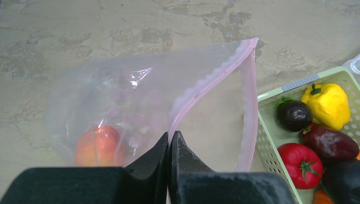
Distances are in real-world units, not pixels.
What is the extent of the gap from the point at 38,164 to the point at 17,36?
0.946ft

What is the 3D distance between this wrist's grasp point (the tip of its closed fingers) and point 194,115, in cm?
23.9

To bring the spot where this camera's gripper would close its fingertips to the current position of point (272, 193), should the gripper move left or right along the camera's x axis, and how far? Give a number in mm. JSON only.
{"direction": "right", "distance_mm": 23}

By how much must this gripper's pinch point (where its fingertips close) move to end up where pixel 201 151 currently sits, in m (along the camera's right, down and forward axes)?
(0.045, 0.071, 0.219)

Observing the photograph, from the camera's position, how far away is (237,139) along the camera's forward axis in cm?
37.8

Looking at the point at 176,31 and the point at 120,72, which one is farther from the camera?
the point at 176,31

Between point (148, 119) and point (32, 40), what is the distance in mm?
320

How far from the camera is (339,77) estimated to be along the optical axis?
356 millimetres

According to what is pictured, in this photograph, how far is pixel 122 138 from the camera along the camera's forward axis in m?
0.35

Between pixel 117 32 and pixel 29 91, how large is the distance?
224 millimetres

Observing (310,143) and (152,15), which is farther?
(152,15)

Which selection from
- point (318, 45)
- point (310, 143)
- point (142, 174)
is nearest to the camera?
point (142, 174)

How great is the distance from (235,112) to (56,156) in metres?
0.37

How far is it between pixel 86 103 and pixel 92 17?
21.3 cm

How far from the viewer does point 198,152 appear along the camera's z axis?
366mm

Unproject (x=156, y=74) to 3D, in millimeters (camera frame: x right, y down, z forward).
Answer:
(-57, -64, 400)

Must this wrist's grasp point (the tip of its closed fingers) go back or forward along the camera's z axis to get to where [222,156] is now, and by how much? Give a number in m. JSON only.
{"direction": "forward", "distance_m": 0.219}

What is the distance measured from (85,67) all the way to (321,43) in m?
0.57

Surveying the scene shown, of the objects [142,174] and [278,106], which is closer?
[142,174]

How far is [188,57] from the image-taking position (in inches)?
16.41

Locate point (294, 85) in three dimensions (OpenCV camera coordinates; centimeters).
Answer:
(20.2, -3.2, 32.7)

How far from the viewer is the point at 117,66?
15.80 inches

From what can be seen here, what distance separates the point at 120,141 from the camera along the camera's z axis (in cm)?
34.5

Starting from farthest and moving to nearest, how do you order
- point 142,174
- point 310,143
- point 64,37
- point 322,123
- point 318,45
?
point 318,45 > point 64,37 > point 322,123 > point 310,143 > point 142,174

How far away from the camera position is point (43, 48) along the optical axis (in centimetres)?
40.1

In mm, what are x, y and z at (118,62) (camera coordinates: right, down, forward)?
(-143, -90, 404)

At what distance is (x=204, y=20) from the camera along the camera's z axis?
1.473 feet
